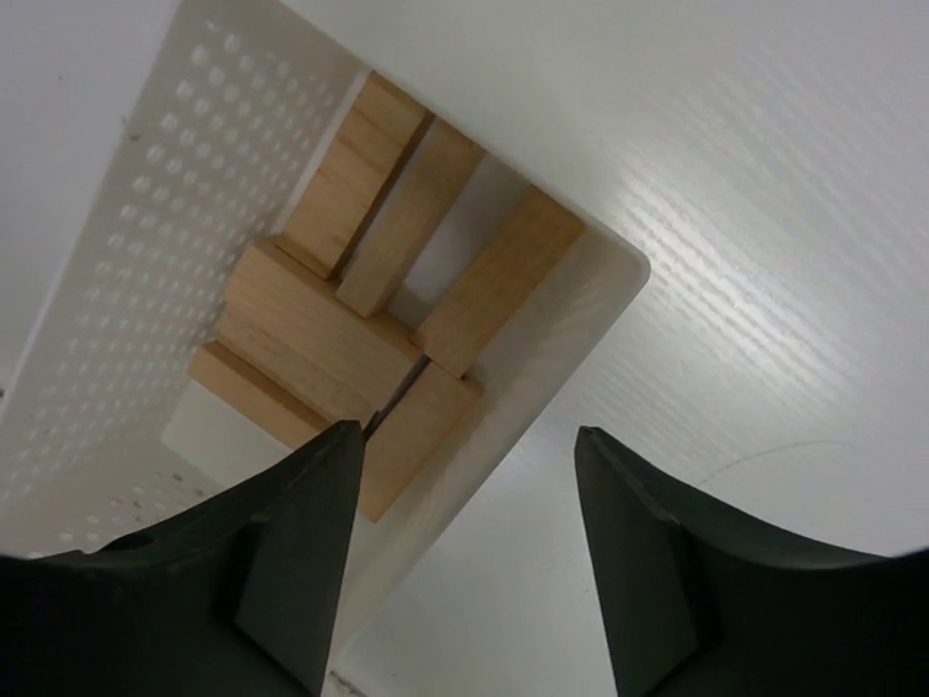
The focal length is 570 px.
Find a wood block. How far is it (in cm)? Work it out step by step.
Location: (446, 159)
Edges: (353, 308), (461, 135)
Apparent size = √((461 − 353)² + (308 − 135)²) = 204 px
True size ≈ 7.3 cm
Distance = focal length × true size ÷ apparent size = 570 × 7.3 ÷ 204 = 20.4 cm
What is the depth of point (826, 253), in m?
0.202
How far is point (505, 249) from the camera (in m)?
0.204
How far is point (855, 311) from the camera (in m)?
0.205
